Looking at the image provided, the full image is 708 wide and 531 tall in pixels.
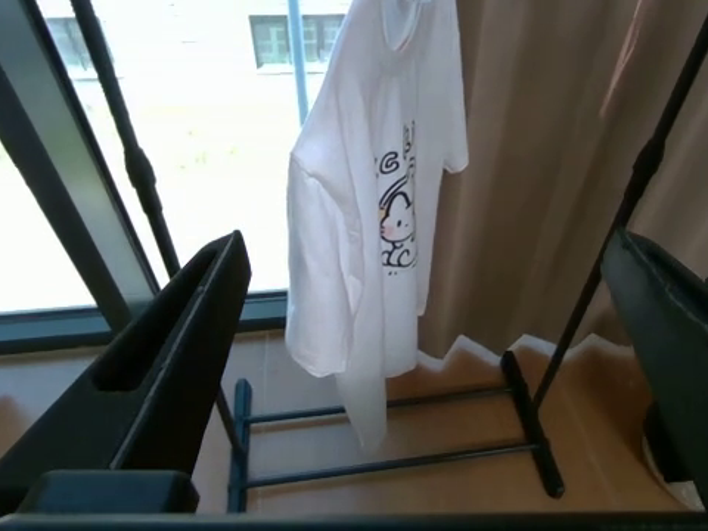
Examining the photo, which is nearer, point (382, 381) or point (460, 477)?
point (382, 381)

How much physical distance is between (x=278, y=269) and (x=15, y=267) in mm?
668

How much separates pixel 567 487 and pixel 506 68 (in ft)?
3.216

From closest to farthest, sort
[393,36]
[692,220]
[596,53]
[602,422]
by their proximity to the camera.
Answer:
[393,36] < [596,53] < [692,220] < [602,422]

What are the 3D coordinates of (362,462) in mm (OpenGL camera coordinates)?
(22, -492, -1208)

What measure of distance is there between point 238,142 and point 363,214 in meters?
0.702

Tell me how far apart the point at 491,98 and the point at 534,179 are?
234 mm

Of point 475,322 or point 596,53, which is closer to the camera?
point 596,53

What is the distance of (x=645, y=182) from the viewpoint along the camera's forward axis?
27.67 inches

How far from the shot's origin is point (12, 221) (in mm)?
1221

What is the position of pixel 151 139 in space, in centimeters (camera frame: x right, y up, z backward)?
(-44.6, 28.0, -110.8)

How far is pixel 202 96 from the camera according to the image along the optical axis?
3.414ft

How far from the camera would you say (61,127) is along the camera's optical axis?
0.983 meters

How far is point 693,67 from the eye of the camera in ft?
1.913

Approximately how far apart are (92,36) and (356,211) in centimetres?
33.1

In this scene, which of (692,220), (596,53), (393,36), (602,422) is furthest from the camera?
(602,422)

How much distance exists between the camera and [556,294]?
1.283 m

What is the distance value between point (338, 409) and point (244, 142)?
0.718 meters

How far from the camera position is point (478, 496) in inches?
44.78

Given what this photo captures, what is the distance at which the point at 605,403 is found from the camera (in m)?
1.304

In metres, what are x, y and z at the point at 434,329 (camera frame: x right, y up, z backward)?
(0.216, -0.171, -1.280)

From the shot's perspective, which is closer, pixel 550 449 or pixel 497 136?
pixel 497 136

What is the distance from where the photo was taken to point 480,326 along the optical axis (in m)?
1.360
